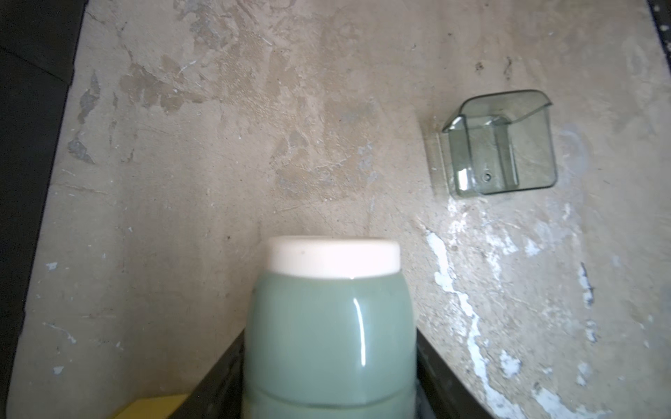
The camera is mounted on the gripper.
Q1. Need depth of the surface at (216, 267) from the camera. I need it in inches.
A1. 6.8 in

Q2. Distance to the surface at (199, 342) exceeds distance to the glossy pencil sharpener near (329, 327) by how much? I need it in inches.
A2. 4.2 in

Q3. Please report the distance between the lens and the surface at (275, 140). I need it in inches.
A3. 7.1 in

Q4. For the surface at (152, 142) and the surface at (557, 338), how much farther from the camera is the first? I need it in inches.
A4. 1.2 in

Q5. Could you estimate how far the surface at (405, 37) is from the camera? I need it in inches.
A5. 7.2 in

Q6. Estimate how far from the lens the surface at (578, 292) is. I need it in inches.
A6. 6.2 in

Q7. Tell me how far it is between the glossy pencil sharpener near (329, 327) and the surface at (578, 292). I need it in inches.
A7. 7.6 in

